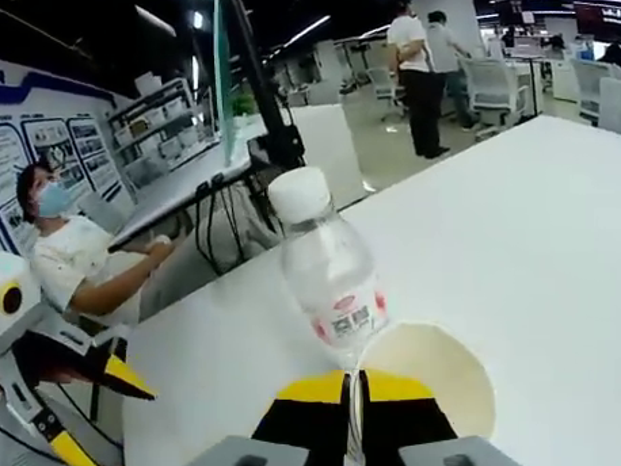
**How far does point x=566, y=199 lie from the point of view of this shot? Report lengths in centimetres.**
~29 centimetres

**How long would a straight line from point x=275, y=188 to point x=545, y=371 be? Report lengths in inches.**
~9 inches

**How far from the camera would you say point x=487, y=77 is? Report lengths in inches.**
~82 inches

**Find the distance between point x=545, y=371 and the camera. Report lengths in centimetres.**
~15 centimetres

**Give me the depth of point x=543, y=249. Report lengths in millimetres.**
~248 millimetres

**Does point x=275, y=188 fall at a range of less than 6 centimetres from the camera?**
no

